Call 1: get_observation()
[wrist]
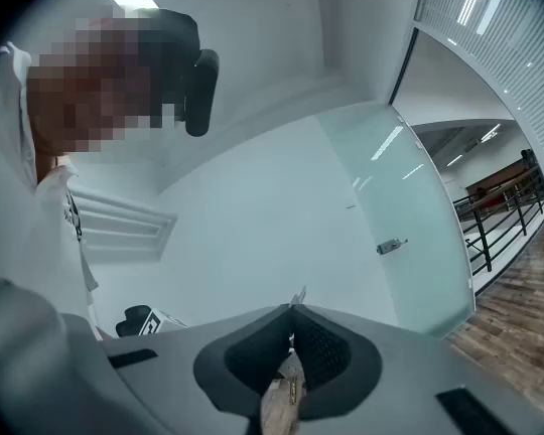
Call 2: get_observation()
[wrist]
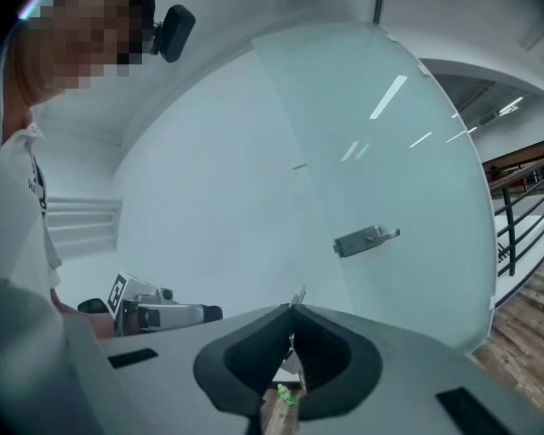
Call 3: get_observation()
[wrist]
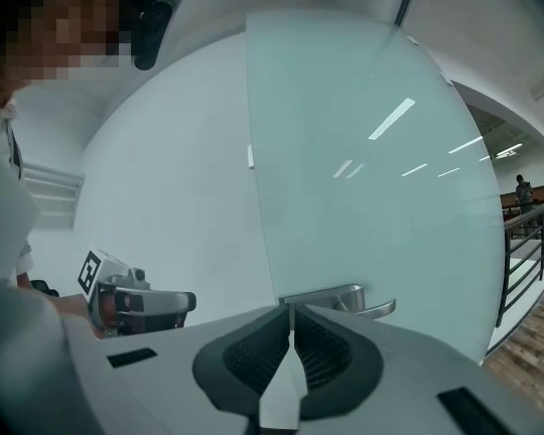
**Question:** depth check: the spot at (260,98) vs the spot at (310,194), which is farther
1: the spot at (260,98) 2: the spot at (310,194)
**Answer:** 1

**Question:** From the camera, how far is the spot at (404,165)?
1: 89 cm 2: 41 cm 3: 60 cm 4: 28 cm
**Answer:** 4

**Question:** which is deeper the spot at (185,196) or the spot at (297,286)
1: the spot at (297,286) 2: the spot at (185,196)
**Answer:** 2

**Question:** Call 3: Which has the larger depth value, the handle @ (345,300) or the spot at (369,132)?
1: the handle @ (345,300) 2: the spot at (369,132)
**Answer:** 2

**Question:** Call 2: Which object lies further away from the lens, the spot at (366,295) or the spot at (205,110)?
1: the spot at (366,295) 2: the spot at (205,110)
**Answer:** 2

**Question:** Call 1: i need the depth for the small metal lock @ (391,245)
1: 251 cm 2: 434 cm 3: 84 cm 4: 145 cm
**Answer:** 3

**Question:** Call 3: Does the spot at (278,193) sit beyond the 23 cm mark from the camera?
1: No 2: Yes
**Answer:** 2

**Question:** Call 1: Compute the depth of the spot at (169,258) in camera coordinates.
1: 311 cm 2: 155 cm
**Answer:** 2

